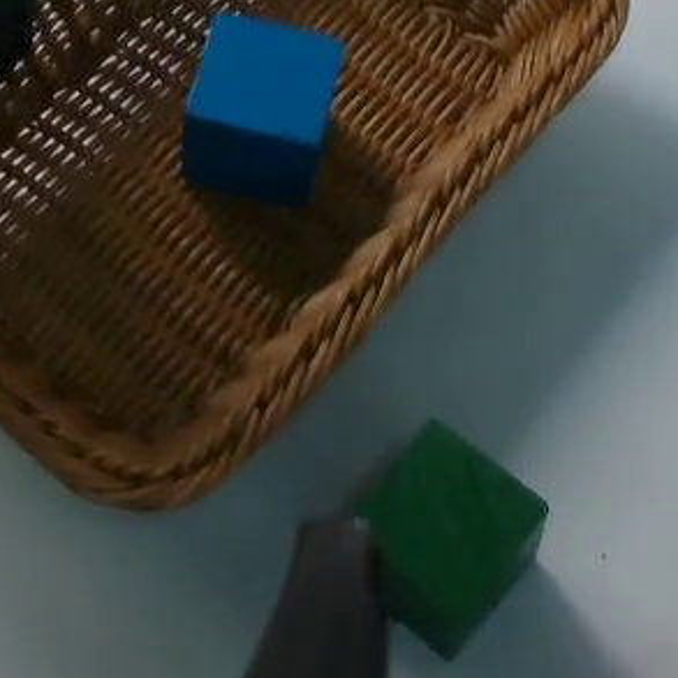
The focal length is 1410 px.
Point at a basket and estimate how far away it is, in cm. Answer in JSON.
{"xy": [142, 322], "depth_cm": 54.3}
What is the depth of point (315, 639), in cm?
9.4
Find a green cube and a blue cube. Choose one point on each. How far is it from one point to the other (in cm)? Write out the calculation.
Green cube: pixel (454, 524), depth ≈ 45.2 cm
Blue cube: pixel (260, 102), depth ≈ 52.7 cm
Gap in the image plane ≈ 15.6 cm
Depth gap = 52.7 − 45.2 = 7.5 cm
Total distance = √(gap in the image plane² + depth gap²) = √(15.6² + 7.5²) = 17.3 cm
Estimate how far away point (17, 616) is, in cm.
49.3
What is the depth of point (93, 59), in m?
0.607
